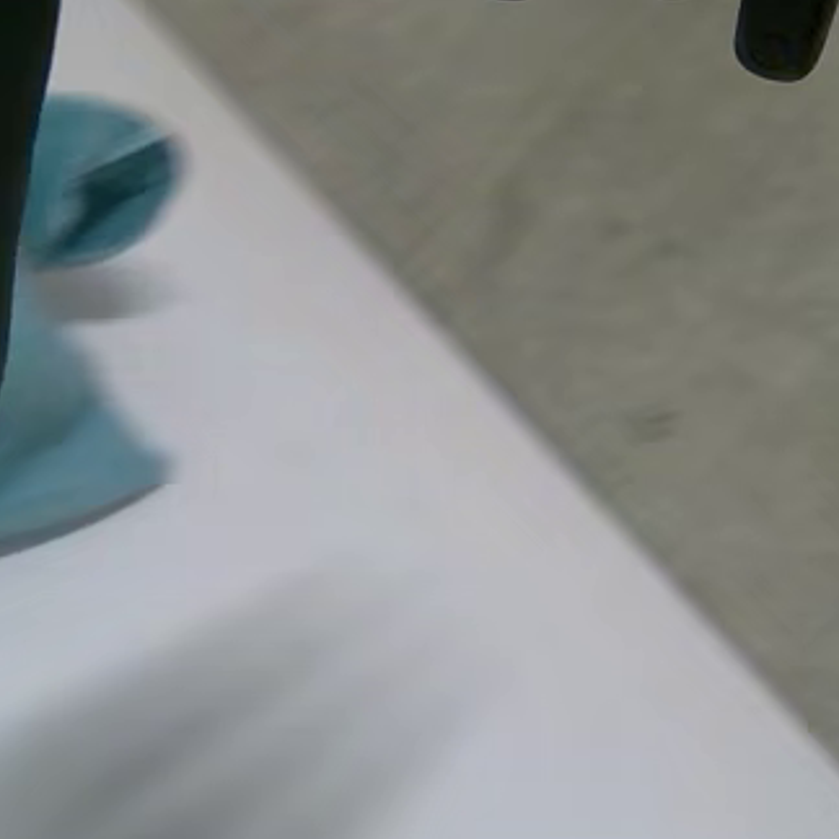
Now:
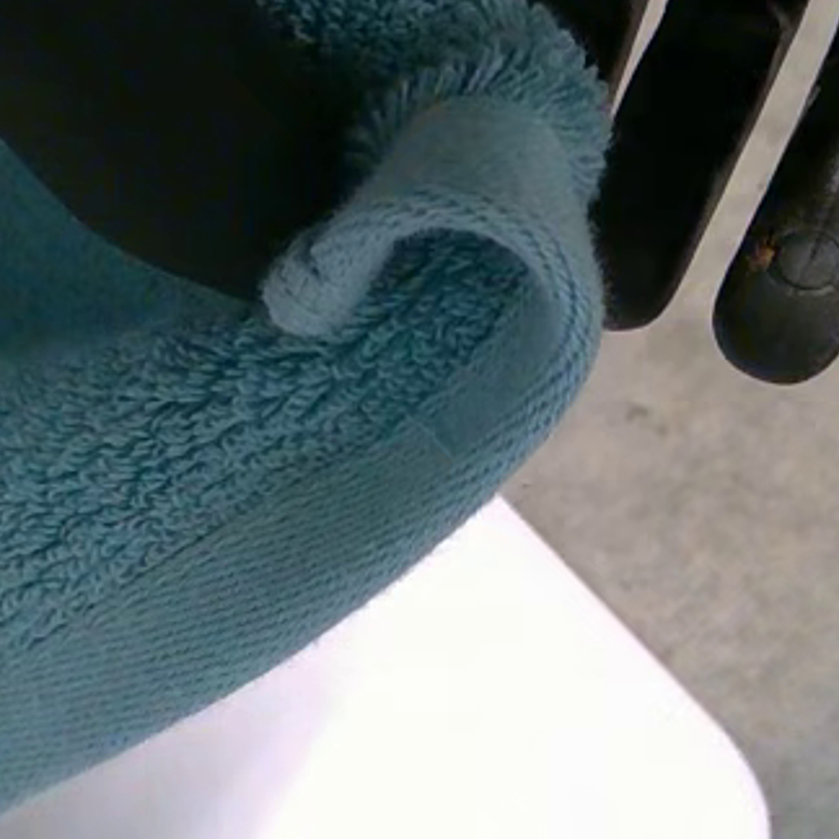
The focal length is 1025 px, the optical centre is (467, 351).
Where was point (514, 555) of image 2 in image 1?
[783, 750]
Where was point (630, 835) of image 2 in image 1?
out of view
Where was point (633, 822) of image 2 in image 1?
out of view
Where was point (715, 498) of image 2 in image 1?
out of view
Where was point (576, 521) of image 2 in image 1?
out of view
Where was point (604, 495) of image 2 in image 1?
out of view
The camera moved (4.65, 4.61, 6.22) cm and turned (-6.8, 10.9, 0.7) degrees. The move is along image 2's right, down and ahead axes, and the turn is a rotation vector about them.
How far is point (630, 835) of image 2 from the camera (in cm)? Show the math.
Match in image 1: out of view, so can't triangulate
Depth by eye ≈ 50.7 cm
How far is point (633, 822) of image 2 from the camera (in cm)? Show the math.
Match in image 1: out of view, so can't triangulate
Depth by eye ≈ 51.9 cm
